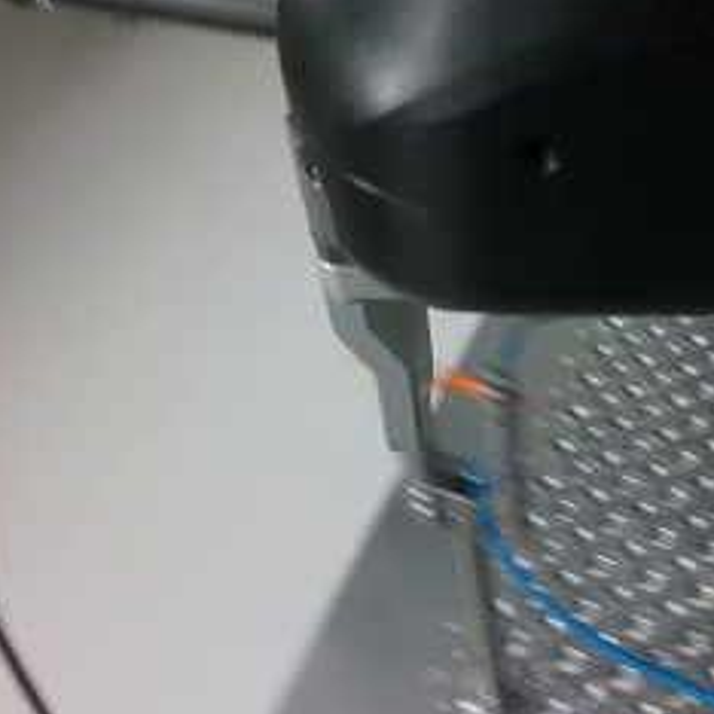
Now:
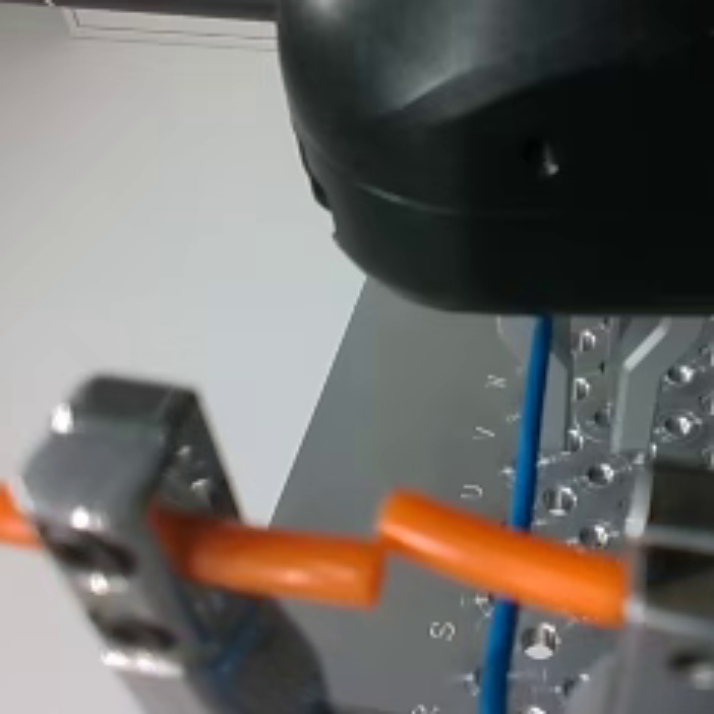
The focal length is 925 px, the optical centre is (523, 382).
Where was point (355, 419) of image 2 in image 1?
[477, 372]
